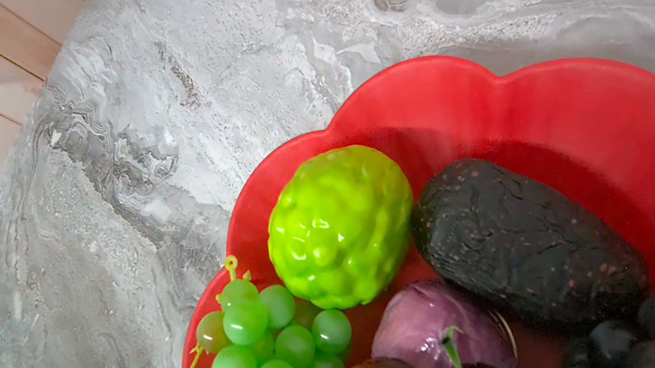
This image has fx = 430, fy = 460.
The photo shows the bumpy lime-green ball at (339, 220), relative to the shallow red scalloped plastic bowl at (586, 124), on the left.
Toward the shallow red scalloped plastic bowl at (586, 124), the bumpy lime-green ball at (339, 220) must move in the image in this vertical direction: up.
